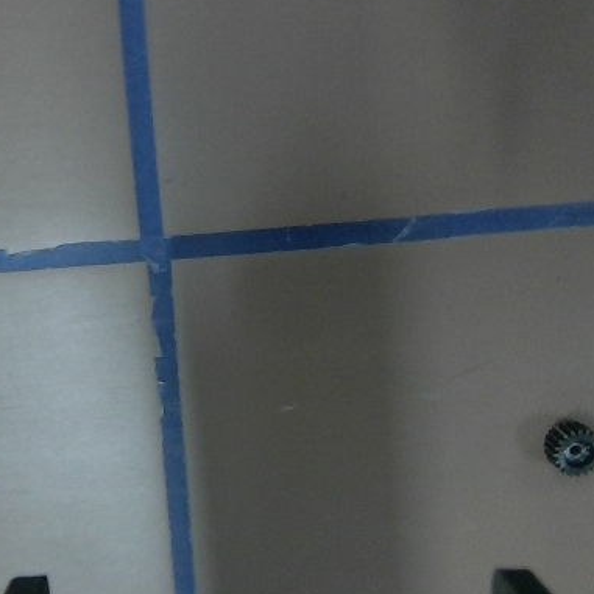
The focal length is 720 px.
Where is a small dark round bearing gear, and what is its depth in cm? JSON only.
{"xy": [574, 449], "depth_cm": 31.4}
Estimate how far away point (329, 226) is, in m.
0.30
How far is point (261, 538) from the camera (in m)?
0.33
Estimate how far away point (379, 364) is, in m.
0.31
